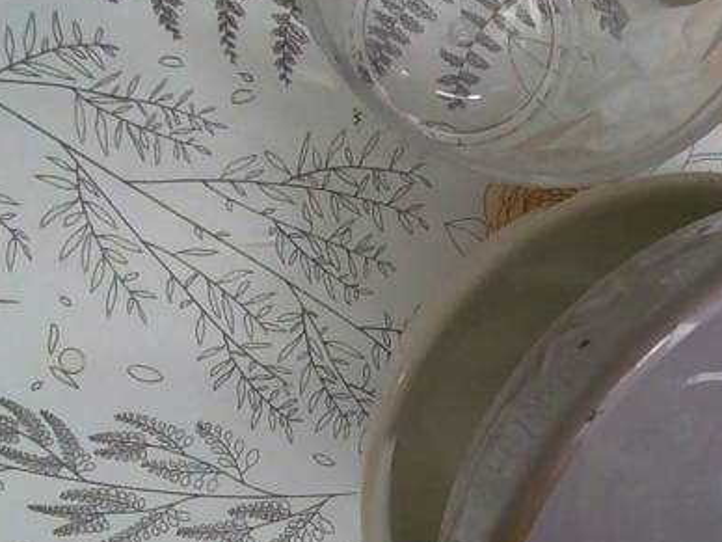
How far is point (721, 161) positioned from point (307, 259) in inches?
4.24

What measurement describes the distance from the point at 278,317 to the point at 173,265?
0.027 m

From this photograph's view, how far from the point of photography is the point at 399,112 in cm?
17.5

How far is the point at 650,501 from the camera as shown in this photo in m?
0.115

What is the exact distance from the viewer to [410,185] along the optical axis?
0.176 metres

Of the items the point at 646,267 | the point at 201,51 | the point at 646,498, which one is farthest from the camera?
the point at 201,51

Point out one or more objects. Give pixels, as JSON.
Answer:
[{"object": "clear glass", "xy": [533, 13]}]

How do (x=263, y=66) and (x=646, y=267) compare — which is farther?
(x=263, y=66)

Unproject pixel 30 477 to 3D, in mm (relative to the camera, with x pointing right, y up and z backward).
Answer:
(-78, -49, -179)

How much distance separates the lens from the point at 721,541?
0.118 metres

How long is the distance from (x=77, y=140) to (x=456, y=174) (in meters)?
0.086

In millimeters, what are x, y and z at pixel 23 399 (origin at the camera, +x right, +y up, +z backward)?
(-78, -30, -177)

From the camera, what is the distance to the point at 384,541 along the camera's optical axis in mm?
122

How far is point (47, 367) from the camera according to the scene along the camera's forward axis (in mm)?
177

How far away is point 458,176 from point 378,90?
2.7cm

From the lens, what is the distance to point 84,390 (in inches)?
6.98

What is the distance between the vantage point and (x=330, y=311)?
0.178 meters

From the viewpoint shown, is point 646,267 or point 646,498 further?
point 646,498
